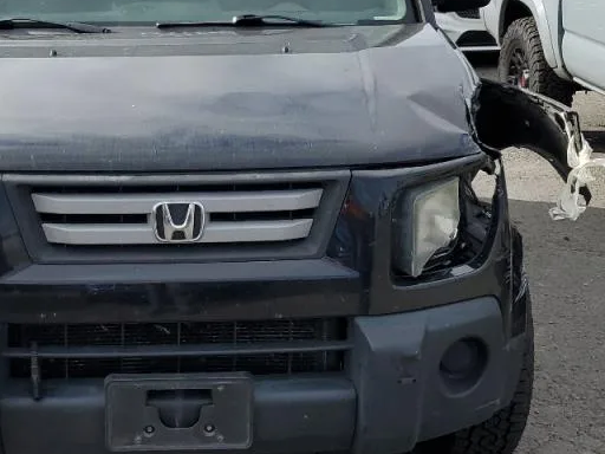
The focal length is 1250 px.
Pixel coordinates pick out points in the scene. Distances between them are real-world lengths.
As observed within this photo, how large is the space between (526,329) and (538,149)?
0.67 meters

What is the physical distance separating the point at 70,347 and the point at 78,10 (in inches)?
53.6

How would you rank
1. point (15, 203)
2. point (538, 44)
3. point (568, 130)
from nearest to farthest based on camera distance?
point (15, 203)
point (568, 130)
point (538, 44)

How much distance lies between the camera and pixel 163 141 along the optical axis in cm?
314

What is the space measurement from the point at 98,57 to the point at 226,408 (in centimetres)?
113

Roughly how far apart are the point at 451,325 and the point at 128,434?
872 millimetres

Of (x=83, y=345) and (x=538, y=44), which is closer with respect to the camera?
(x=83, y=345)

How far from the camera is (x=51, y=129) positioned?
3.15 m

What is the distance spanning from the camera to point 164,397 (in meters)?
3.11

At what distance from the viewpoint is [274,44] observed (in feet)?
12.5

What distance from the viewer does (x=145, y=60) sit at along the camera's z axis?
358 cm

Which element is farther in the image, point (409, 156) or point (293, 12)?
point (293, 12)

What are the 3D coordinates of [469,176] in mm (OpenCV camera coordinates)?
(439, -133, 3335)

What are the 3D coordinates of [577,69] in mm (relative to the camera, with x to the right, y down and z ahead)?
(1798, -1038, 8349)

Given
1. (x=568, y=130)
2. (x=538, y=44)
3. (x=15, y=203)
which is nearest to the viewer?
(x=15, y=203)

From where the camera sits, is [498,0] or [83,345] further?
[498,0]

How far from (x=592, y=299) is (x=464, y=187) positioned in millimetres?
2683

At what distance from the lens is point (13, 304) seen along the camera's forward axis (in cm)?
305

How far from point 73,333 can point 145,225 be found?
0.34 meters

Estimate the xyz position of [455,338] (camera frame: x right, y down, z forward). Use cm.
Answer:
(39, 29, 324)

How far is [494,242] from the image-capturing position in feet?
11.1

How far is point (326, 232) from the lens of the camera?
3.16m

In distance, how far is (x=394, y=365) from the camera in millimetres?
3162
